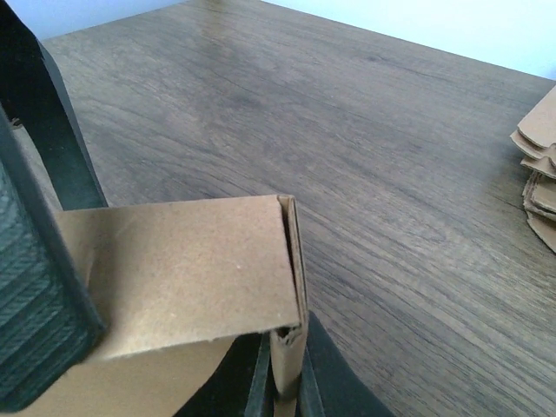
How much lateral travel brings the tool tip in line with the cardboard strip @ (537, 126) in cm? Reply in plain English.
About 20.8 cm to the right.
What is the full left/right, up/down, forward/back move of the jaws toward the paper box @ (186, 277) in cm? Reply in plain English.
1.7 cm to the left, 3.6 cm up and 2.4 cm back in the gripper frame.
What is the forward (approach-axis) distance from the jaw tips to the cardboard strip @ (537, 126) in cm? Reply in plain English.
Around 20.7 cm to go.
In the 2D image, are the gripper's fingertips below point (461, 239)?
Yes.
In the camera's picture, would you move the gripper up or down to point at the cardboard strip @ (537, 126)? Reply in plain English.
Up, in the image.
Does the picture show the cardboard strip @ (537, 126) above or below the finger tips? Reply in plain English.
In the picture, the cardboard strip @ (537, 126) is above the finger tips.
